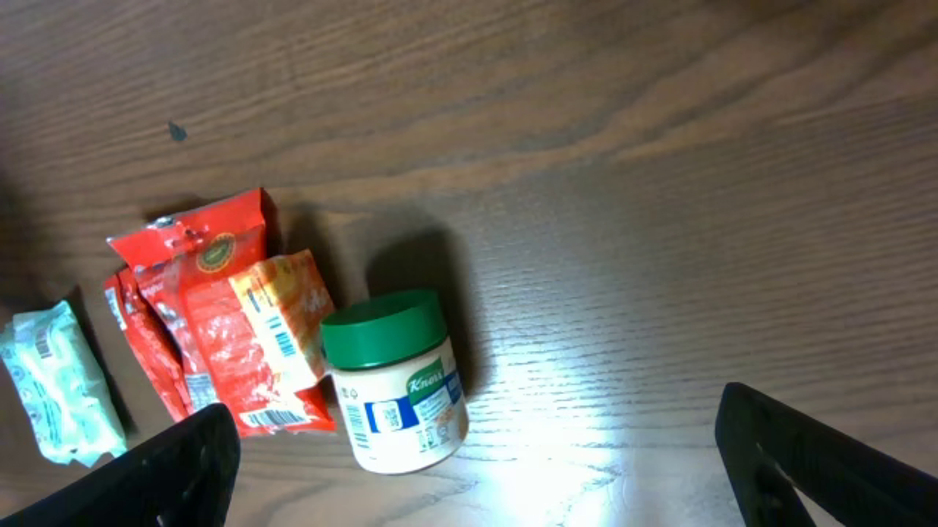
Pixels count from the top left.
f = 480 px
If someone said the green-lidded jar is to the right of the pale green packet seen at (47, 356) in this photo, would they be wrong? no
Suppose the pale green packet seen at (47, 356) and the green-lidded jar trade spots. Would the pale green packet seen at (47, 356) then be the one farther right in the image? yes
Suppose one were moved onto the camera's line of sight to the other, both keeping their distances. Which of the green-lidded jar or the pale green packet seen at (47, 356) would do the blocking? the green-lidded jar
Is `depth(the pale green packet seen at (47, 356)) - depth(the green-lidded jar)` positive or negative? positive
